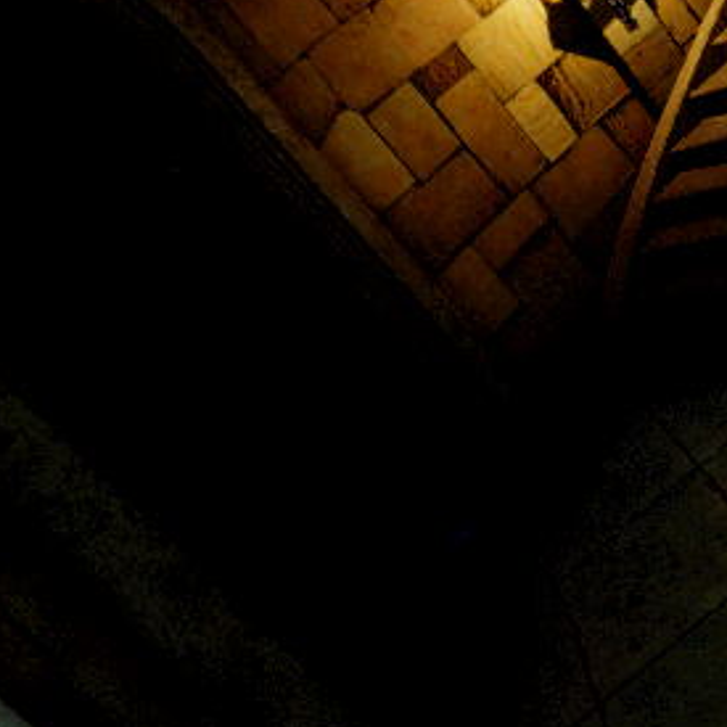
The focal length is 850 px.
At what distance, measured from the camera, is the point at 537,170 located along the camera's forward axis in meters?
6.86

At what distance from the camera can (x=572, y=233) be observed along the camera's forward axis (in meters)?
6.94

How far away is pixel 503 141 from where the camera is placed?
22.2 ft

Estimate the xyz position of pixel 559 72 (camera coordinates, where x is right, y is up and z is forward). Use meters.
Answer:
(1.68, 2.51, 6.87)

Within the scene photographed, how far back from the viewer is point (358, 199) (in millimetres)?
6145

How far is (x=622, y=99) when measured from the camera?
274 inches

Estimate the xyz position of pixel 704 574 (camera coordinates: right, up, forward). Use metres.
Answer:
(1.75, -1.07, 4.19)

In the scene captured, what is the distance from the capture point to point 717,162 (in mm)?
6139

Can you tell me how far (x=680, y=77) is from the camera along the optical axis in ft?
22.1

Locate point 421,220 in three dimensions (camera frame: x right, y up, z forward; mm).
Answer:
(471, 1108, 6389)

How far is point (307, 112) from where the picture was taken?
241 inches

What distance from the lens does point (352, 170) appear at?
244 inches
